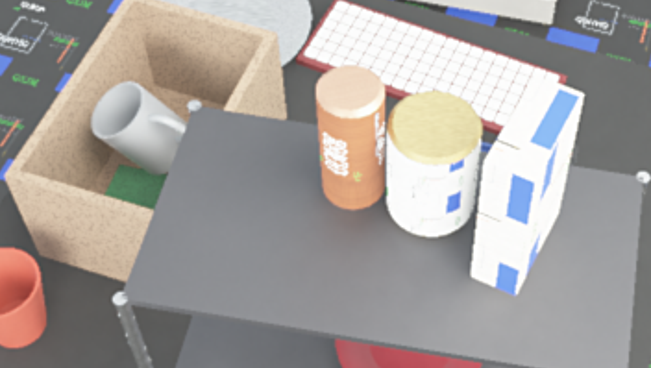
The distance from the camera to the cup seen at (2,293) comes out to 1.45 m.
The mug seen at (147,130) and the box seen at (524,184) differ in depth, and the closer of them is the box.
The can seen at (352,135) is at a depth of 0.91 m.
Between pixel (152,121) and pixel (37,58), the nearer to the camera turns out to be pixel (152,121).
Of pixel (54,82) and pixel (306,341), nearest the camera position is pixel (306,341).
The range from the camera to pixel (67,161) is 1.47 m.
